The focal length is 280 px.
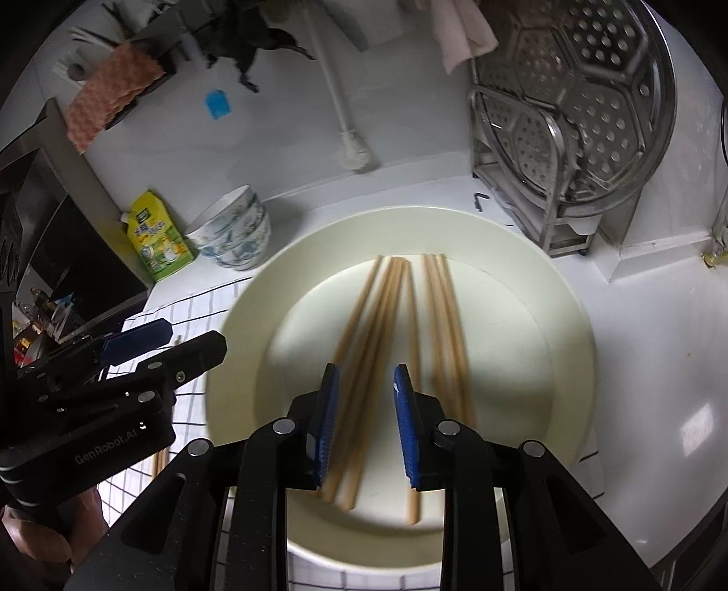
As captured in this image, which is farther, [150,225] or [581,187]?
[150,225]

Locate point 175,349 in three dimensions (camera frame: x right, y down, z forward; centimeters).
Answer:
(-8.7, 1.8, 10.6)

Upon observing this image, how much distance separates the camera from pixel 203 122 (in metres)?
0.30

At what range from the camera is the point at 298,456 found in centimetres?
7.0

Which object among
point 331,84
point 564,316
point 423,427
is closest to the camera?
point 423,427

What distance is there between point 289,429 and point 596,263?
0.35 meters

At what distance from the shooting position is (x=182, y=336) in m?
0.35

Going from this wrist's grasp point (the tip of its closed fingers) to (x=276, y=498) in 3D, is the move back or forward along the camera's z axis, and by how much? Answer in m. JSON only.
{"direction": "back", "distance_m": 0.078}

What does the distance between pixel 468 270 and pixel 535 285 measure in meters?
0.07

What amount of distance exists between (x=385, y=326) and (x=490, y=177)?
11.57 inches

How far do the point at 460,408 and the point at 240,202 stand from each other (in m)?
0.34

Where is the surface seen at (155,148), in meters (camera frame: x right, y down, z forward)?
(-0.354, -0.273, 0.311)

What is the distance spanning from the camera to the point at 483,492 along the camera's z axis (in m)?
0.05

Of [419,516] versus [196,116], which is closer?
[419,516]

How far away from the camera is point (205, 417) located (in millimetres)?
168

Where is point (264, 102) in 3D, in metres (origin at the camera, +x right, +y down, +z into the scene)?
(-0.145, -0.297, 0.300)

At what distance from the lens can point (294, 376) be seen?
0.787ft

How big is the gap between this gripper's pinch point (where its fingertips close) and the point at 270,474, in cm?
7.6

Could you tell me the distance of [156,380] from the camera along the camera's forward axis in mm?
87

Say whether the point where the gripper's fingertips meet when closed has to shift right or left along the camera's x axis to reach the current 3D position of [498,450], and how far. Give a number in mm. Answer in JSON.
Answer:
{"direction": "right", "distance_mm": 40}

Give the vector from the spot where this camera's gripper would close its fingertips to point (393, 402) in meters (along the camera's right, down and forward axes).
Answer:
(0.020, 0.033, 0.075)

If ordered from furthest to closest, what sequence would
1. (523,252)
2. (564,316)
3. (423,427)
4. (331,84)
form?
(331,84) → (523,252) → (564,316) → (423,427)

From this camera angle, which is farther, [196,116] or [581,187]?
[196,116]

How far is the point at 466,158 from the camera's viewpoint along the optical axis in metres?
0.39

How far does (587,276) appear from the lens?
243 mm

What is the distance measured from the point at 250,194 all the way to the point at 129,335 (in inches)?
10.50

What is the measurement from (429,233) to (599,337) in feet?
0.67
